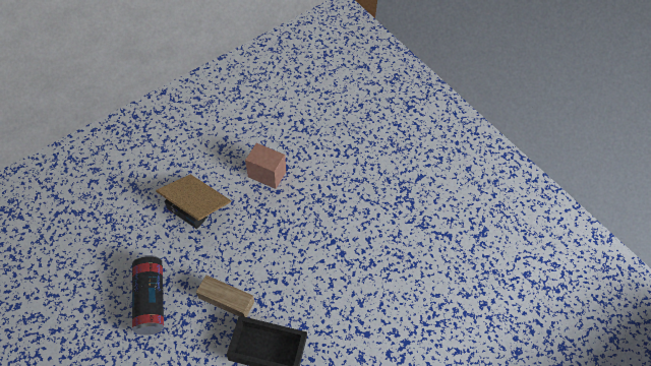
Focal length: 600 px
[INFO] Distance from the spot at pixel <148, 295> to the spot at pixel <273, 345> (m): 0.236
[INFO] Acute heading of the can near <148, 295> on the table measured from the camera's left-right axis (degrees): 81
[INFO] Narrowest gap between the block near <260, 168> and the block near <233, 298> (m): 0.231
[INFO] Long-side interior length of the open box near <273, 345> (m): 0.107
